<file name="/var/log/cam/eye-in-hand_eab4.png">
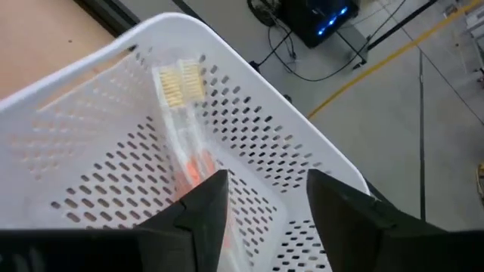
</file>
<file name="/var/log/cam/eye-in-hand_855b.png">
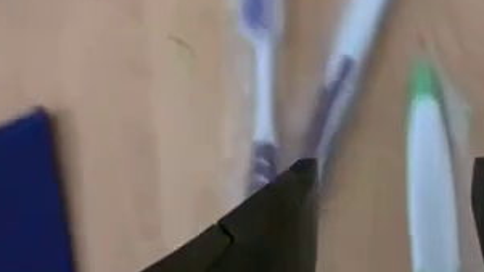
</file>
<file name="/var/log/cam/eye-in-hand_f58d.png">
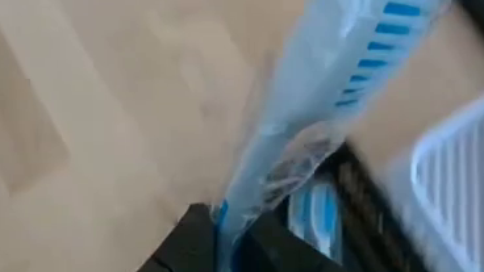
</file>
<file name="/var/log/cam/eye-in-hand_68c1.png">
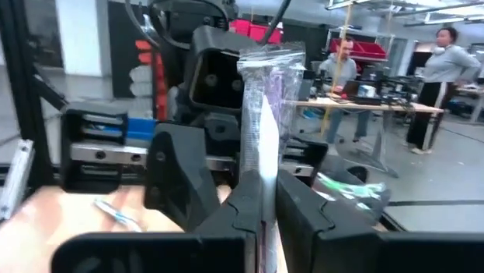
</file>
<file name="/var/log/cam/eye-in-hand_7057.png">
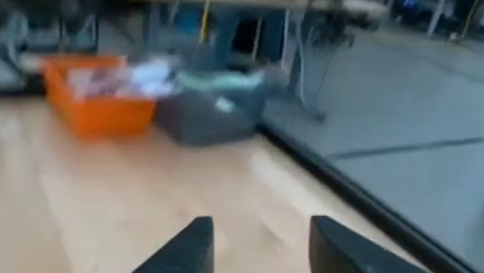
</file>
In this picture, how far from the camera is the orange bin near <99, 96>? 54 centimeters
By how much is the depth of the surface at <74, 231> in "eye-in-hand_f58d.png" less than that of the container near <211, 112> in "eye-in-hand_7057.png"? 30 centimeters
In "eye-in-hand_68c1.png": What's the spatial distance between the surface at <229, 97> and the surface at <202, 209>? 9 centimeters
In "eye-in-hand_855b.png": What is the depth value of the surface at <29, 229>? 23 centimeters
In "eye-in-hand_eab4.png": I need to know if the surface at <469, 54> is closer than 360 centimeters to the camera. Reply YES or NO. NO
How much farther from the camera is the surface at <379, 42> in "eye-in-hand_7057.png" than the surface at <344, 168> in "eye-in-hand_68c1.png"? 497 centimeters
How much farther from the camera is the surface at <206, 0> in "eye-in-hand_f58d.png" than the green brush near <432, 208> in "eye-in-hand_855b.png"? 17 centimeters
